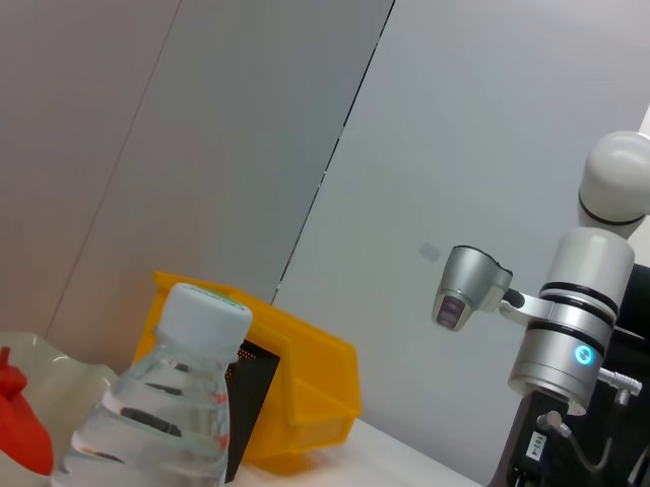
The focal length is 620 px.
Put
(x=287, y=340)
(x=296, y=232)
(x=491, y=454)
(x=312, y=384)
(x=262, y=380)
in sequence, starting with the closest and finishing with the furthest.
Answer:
(x=262, y=380)
(x=287, y=340)
(x=312, y=384)
(x=491, y=454)
(x=296, y=232)

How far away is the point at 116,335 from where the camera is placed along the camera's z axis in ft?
2.234

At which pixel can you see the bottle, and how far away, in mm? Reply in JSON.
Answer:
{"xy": [164, 416], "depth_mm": 217}

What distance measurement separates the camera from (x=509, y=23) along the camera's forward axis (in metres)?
0.899

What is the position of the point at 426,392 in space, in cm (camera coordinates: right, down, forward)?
(15.5, 20.9, 88.8)

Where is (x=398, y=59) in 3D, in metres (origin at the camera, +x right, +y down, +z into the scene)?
(0.123, -0.285, 0.945)

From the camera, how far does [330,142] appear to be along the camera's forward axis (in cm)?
94.4

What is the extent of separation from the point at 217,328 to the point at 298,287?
747mm

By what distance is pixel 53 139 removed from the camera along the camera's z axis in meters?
0.531

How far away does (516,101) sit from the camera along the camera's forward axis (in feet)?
2.907

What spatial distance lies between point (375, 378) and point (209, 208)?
36.4 cm

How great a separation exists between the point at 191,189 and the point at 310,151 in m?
0.248

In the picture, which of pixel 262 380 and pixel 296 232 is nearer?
pixel 262 380

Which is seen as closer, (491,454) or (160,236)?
(160,236)

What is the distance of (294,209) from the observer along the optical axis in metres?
0.922

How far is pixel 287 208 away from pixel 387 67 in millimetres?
268

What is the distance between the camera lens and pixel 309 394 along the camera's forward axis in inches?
26.00

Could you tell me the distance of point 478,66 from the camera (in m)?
0.907
